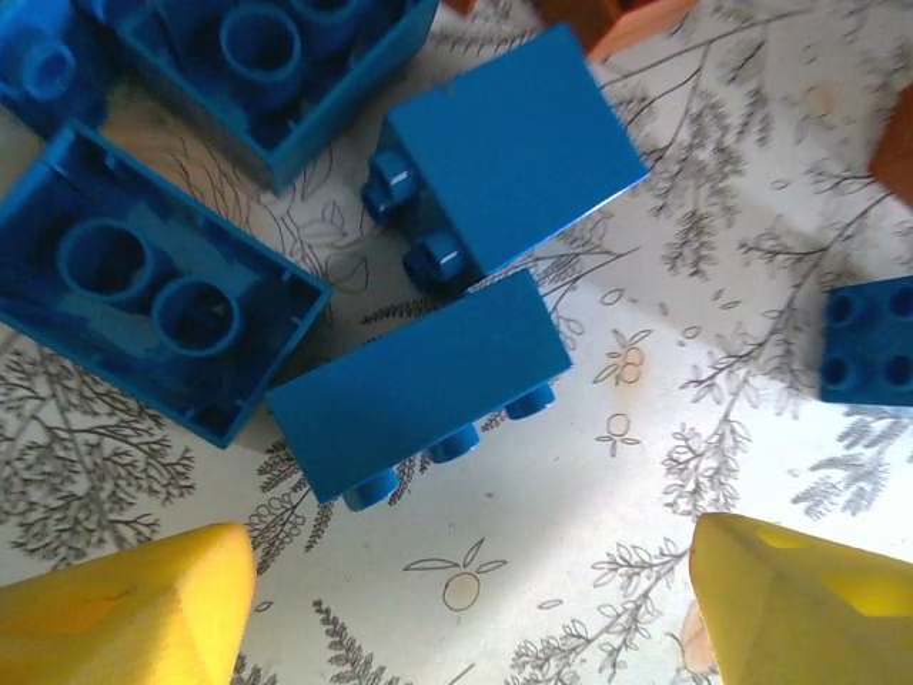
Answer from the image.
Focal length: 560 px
Hauling the long blue lego at (124, 277) over to the blue brick at (487, 164), which side of the long blue lego at (124, 277) is the trailing side, right or left?
Options: left | right
left
Which horizontal direction in the image must a gripper holding the blue brick at (487, 164) go to deliver it to the long blue lego at (124, 277), right or left?
Options: right | left
left
